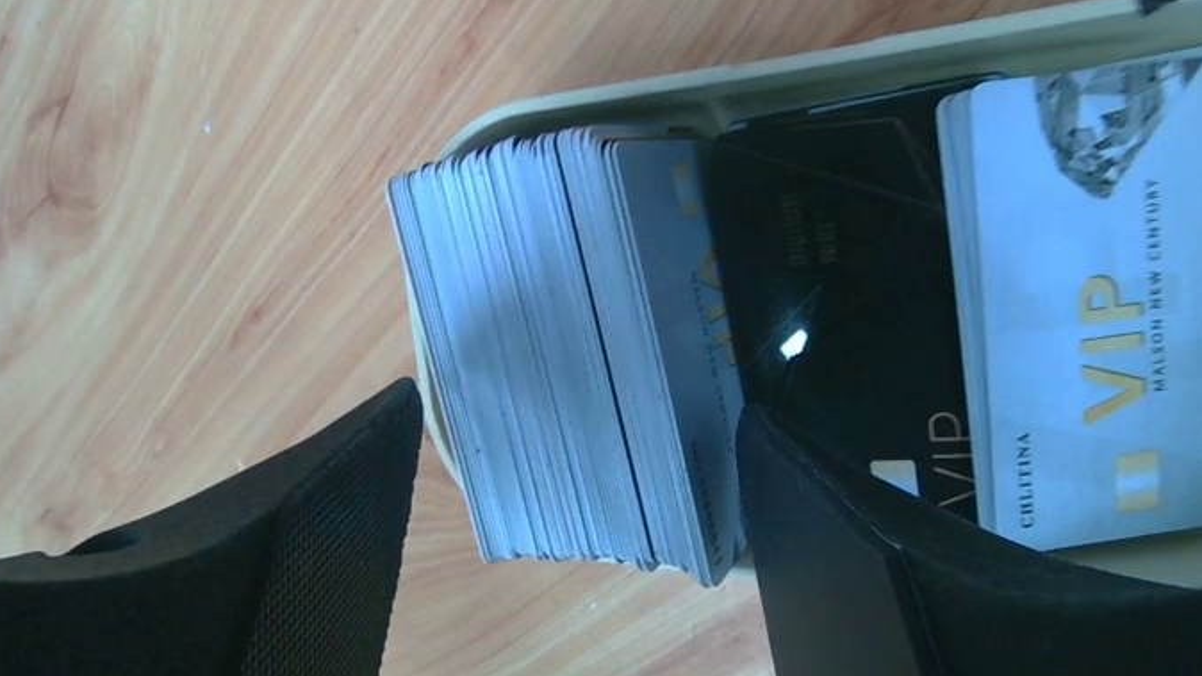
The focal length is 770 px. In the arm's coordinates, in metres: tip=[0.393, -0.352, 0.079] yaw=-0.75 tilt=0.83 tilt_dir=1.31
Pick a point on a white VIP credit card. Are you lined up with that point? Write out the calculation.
White VIP credit card: at (1117, 156)
Spot straight below the gripper: (578, 410)
Offset right in the picture ~ 0.087 m
Offset up in the picture ~ 0.049 m
Picture right, in the arm's axes = (cos(yaw), sin(yaw)) = (cos(-0.75), sin(-0.75)) = (0.732, -0.682)
Picture up, in the arm's axes = (-sin(yaw), cos(yaw)) = (0.682, 0.732)
Move = offset right * picture right + offset up * picture up = 0.087 * (0.732, -0.682) + 0.049 * (0.682, 0.732) = (0.097, -0.023) m
Goal = tip + move = (0.393, -0.352) + (0.097, -0.023) = (0.490, -0.375) m
Length of the move = sqrt(0.097**2 + (-0.023)**2) = 0.100 m
Lined up (within 0.02 m)? 0.100 >= 0.02, so no
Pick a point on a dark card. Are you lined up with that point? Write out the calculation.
Dark card: at (823, 173)
Spot straight below the gripper: (578, 410)
Offset right in the picture ~ 0.038 m
Offset up in the picture ~ 0.046 m
Picture right, in the arm's axes = (cos(yaw), sin(yaw)) = (cos(-0.75), sin(-0.75)) = (0.732, -0.682)
Picture up, in the arm's axes = (-sin(yaw), cos(yaw)) = (0.682, 0.732)
Move = offset right * picture right + offset up * picture up = 0.038 * (0.732, -0.682) + 0.046 * (0.682, 0.732) = (0.059, 0.008) m
Goal = tip + move = (0.393, -0.352) + (0.059, 0.008) = (0.452, -0.344) m
Length of the move = sqrt(0.059**2 + 0.008**2) = 0.060 m
Lined up (within 0.02 m)? 0.060 >= 0.02, so no
